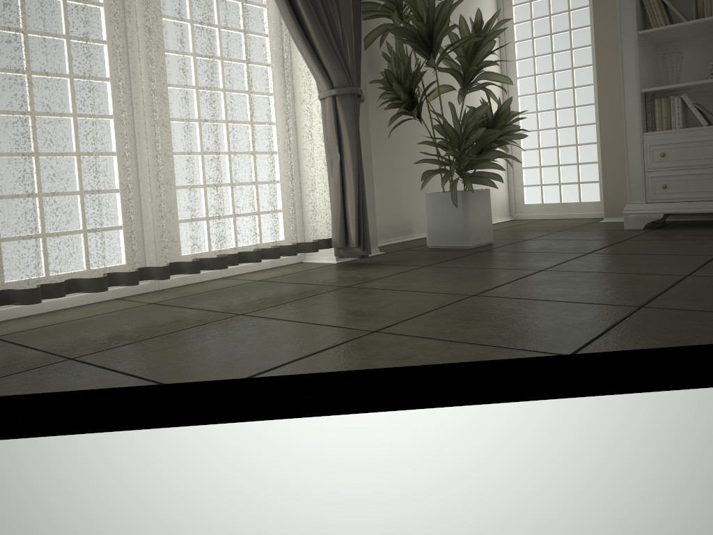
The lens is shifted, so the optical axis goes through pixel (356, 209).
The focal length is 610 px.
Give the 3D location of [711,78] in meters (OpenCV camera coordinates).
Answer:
(2.30, -0.85, 3.99)

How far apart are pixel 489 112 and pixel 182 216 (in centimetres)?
216

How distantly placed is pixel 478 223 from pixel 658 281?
5.31 ft

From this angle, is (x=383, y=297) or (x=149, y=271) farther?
(x=149, y=271)

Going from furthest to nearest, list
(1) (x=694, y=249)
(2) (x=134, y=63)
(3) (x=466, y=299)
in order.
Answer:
1. (1) (x=694, y=249)
2. (2) (x=134, y=63)
3. (3) (x=466, y=299)

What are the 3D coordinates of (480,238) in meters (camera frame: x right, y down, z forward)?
(0.78, 0.18, 3.87)

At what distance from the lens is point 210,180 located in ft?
9.14

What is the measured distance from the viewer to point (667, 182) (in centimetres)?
409

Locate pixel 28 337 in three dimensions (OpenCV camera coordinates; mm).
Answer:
(-1109, 434, 2081)

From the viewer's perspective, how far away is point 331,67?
314cm

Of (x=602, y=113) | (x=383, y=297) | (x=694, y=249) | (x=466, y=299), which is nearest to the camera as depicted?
(x=466, y=299)

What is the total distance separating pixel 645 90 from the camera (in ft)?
13.6

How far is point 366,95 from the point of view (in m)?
3.81

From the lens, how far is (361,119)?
376 centimetres

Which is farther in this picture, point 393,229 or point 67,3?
point 393,229

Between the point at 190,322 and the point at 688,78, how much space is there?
3959 millimetres

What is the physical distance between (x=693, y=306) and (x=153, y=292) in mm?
2242

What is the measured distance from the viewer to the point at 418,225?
4732 mm

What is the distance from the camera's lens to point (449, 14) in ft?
12.0

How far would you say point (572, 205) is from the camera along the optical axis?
5.53m

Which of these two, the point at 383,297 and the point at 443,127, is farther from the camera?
the point at 443,127

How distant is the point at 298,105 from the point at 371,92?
1.18 m

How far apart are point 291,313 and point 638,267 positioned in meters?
1.50
